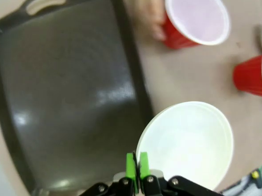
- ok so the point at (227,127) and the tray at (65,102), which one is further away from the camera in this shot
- The tray at (65,102) is the farther one.
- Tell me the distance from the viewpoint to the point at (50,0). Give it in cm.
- The camera is 23.2 cm from the point at (50,0).
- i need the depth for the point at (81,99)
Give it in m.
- It's about 0.258 m away.
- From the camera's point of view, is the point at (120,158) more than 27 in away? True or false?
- false
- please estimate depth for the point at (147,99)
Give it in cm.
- 27.9 cm, roughly.
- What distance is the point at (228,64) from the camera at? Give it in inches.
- The camera is 11.3 in from the point at (228,64).
